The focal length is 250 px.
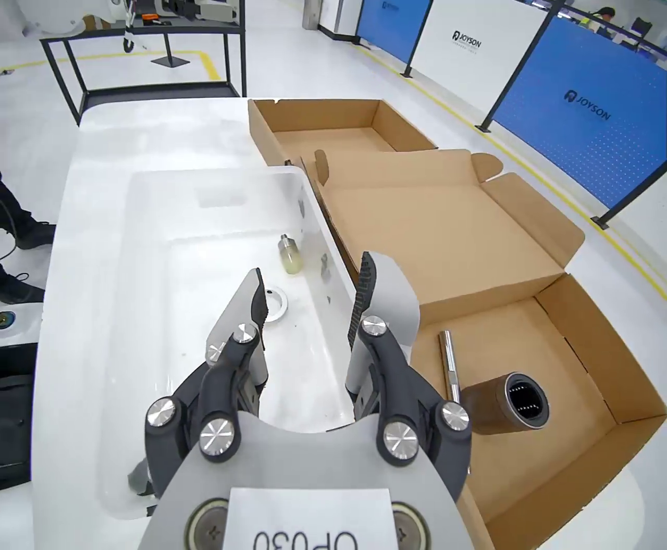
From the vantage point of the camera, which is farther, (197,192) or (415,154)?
(415,154)

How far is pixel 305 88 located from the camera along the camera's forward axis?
89.77 inches

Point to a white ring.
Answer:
(275, 303)

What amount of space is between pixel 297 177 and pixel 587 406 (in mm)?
494

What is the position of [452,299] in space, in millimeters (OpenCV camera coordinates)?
(153, 37, 290)

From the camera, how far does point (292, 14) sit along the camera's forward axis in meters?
3.655

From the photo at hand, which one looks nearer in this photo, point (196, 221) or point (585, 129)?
point (196, 221)

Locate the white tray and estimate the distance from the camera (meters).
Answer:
(157, 180), 0.268 meters

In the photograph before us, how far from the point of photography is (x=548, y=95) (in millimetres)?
2075

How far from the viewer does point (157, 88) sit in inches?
44.94

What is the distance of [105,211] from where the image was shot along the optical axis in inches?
13.84

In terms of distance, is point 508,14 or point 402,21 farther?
point 402,21

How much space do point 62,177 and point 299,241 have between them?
1649 millimetres

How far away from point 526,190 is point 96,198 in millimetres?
683

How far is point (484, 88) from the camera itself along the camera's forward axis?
2.471 metres

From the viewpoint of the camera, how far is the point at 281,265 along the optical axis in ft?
1.122

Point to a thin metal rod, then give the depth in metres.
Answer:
[448, 364], 0.292 metres

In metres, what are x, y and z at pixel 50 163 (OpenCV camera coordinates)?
(-1.496, -0.576, 1.273)

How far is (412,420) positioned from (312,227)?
25.2cm

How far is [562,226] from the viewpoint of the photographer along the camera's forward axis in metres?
0.357

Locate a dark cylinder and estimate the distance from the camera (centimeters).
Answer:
[507,404], 21.8 centimeters
